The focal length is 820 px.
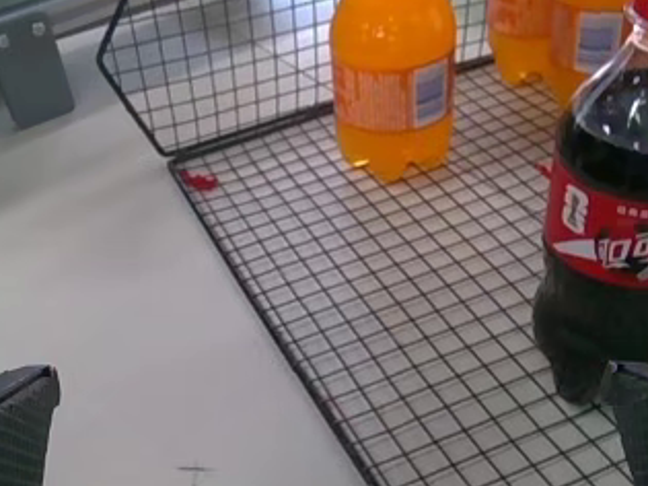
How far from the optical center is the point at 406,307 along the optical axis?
38.4 centimetres

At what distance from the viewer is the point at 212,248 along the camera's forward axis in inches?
17.05

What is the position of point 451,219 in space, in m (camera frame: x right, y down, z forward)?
(0.067, -0.012, 0.440)

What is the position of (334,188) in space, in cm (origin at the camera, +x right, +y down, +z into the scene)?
(0.5, -3.0, 47.2)

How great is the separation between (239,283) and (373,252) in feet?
0.232

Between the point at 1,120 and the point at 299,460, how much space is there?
1.248ft

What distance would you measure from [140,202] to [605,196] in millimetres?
274

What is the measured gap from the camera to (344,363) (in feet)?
1.165

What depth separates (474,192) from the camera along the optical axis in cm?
45.8

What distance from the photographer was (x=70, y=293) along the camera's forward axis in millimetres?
409

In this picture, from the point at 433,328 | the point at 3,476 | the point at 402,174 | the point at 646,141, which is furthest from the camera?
the point at 402,174

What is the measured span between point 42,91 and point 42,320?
22.1 cm

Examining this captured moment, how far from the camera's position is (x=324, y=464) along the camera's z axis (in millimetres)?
310

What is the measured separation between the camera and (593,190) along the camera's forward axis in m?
0.289

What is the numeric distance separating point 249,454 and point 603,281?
150 mm

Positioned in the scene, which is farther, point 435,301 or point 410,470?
point 435,301

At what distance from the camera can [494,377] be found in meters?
0.342

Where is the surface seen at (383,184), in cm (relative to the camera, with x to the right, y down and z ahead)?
(3.3, -3.2, 47.3)

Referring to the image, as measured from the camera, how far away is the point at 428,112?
0.454 m

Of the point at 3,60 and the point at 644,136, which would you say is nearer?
the point at 644,136

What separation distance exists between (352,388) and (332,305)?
5.5 centimetres

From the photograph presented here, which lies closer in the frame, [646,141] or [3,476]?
[3,476]

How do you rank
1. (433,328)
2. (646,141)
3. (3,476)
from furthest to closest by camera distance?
(433,328) > (646,141) > (3,476)
